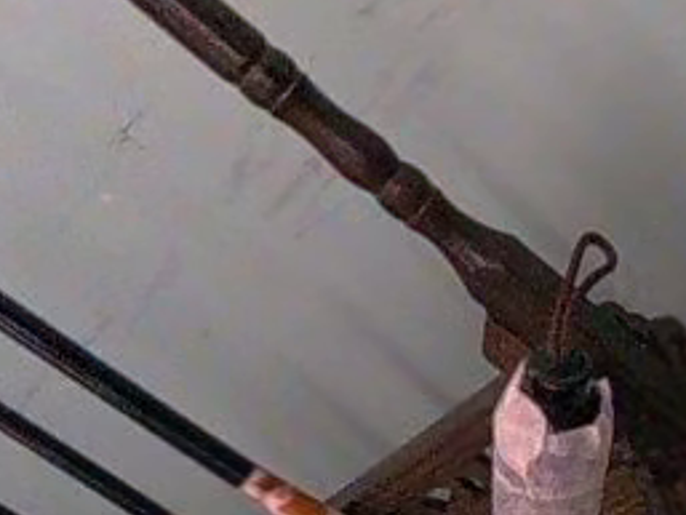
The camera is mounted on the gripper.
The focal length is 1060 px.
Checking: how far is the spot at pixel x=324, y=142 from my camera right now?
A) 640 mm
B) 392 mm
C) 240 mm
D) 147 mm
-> C
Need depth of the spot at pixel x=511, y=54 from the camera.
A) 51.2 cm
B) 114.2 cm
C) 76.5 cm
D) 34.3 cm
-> D
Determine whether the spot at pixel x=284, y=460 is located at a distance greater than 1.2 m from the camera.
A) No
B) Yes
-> A
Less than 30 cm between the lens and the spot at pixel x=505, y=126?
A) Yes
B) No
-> B
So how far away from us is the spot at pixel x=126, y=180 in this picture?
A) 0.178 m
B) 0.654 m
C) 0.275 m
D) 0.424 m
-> D
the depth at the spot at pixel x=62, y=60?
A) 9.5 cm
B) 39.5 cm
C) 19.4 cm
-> B
